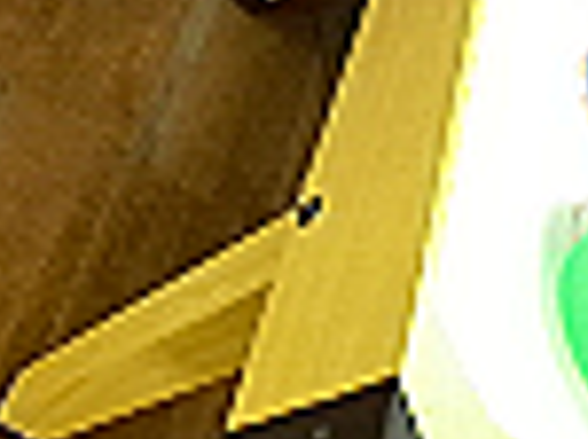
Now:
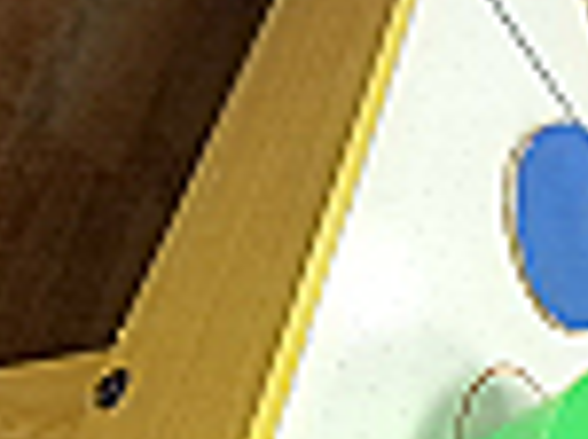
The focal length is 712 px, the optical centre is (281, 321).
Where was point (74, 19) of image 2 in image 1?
[166, 80]
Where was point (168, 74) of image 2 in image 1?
[244, 122]
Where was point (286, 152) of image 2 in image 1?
[419, 38]
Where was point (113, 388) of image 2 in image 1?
[311, 210]
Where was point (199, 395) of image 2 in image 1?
[392, 169]
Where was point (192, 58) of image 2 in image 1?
[262, 109]
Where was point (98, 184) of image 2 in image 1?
[194, 211]
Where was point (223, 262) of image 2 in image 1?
[386, 108]
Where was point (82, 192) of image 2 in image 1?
[182, 217]
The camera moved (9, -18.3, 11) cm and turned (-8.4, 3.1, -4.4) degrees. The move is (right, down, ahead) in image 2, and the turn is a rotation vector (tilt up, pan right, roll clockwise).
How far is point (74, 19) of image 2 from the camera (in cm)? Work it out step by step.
Same point in image 1: (166, 80)
Lens distortion: small
Without the rotation = (166, 80) rotated by (8.4, -3.1, 4.4) degrees = (142, -57)
Disparity in y = -57 − 19 = -76 px
Pixels from centre = -57 − 321 = -378 px
Depth = (focal length × move down − pixels from centre × move ahead) ÷ disparity = (712 × (-18.3) − (-378) × 11) ÷ (-76) = (-13029.6 − (-4158)) ÷ (-76) = -8871.6 ÷ (-76) = 116.7 cm
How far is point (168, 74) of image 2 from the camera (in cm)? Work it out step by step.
Same point in image 1: (244, 122)
Lens distortion: small
Without the rotation = (244, 122) rotated by (8.4, -3.1, 4.4) degrees = (223, -1)
Disparity in y = -1 − 74 = -75 px
Pixels from centre = -1 − 321 = -322 px
Depth = (focal length × move down − pixels from centre × move ahead) ÷ disparity = (712 × (-18.3) − (-322) × 11) ÷ (-75) = (-13029.6 − (-3542)) ÷ (-75) = -9487.6 ÷ (-75) = 126.5 cm
